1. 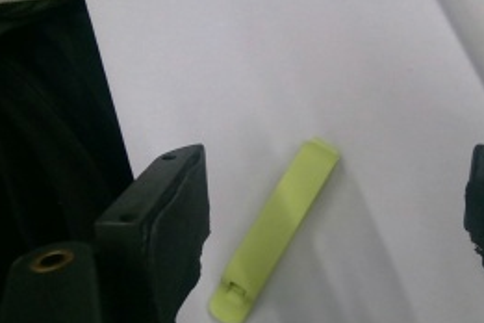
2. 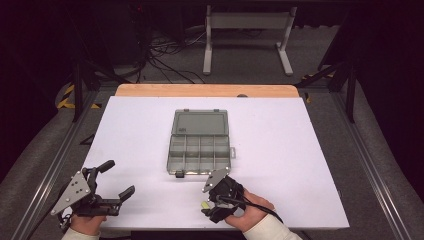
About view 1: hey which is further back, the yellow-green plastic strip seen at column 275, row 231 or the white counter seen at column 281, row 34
The white counter
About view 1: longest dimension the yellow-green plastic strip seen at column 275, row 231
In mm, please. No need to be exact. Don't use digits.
Sixty-eight millimetres
